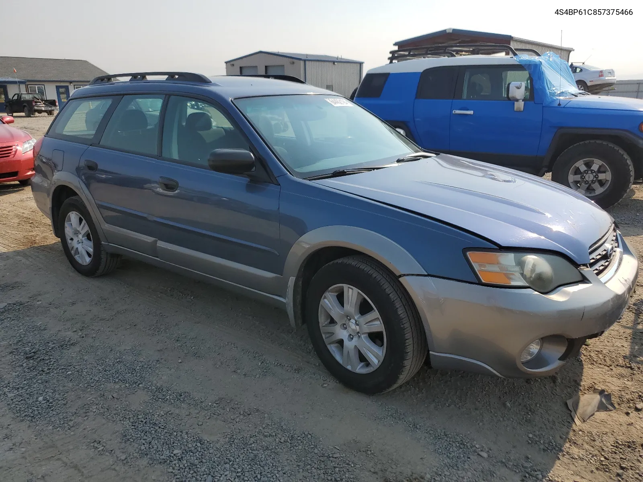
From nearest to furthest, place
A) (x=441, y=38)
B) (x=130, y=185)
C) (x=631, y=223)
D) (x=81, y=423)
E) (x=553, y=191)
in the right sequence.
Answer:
(x=81, y=423), (x=553, y=191), (x=130, y=185), (x=631, y=223), (x=441, y=38)

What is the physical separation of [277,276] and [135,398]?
1056 millimetres

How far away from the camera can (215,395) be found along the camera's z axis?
2.91 meters

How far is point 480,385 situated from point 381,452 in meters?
0.83

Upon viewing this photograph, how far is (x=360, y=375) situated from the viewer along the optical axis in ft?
9.25

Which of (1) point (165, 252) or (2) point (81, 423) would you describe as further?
(1) point (165, 252)

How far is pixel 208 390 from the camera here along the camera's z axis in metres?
2.96

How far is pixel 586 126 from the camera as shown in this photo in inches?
257

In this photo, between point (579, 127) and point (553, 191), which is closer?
point (553, 191)

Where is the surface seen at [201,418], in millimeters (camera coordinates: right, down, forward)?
(-633, 936, 2693)

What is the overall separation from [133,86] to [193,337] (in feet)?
6.97

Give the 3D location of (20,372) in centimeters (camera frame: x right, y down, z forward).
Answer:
(-186, 82, 317)

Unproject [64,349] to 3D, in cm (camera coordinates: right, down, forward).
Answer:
(-173, 73, 345)

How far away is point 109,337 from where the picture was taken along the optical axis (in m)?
3.61

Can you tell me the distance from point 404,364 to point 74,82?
54.7m

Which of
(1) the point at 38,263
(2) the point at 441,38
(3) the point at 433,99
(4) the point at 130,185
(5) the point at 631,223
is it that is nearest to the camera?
(4) the point at 130,185

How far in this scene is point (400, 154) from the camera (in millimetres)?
3773

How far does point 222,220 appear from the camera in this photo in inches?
131

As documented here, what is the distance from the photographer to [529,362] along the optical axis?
8.12ft

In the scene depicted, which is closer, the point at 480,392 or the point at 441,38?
the point at 480,392

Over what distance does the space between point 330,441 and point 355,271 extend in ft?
2.82

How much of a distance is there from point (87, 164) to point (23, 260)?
1.64m

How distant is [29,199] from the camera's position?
8.09 m
